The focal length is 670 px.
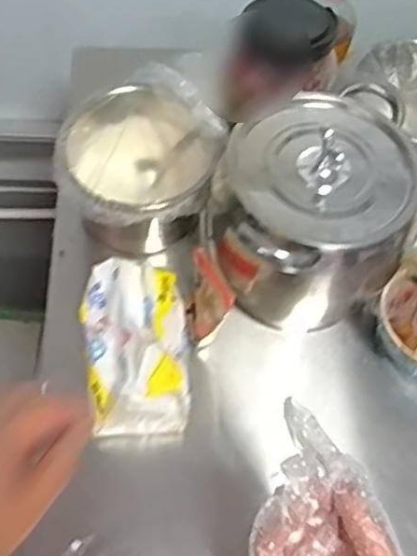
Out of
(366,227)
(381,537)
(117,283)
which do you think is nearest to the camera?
(381,537)

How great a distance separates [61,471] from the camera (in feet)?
1.26

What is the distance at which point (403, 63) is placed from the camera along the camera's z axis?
0.77 meters

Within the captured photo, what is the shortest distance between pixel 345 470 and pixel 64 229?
420 mm

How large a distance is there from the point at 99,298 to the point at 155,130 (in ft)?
0.68

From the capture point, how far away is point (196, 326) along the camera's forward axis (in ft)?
2.14

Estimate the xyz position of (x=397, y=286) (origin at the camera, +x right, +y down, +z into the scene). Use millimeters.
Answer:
(178, 7, 658)

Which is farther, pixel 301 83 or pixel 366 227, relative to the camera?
pixel 301 83

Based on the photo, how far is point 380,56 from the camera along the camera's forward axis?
0.76 metres

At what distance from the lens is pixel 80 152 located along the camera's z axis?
69.3cm

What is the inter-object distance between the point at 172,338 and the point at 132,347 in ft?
0.20

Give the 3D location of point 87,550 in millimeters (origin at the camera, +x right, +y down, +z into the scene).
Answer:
(-103, 228, 584)

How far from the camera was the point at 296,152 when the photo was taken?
1.998 feet

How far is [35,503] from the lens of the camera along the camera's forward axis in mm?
374

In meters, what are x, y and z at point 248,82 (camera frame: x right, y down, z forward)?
(0.043, -0.209, 0.707)

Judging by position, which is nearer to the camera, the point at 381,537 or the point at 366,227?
the point at 381,537

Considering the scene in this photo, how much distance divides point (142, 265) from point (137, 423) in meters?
0.14

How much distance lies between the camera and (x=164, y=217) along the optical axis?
64.9 centimetres

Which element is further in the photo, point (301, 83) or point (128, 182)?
point (128, 182)

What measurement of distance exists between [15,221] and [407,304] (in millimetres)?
928

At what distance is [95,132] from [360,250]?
302 millimetres

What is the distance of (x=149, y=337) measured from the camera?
0.59m

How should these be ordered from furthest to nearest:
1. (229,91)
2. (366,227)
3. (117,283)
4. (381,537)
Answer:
(229,91), (117,283), (366,227), (381,537)
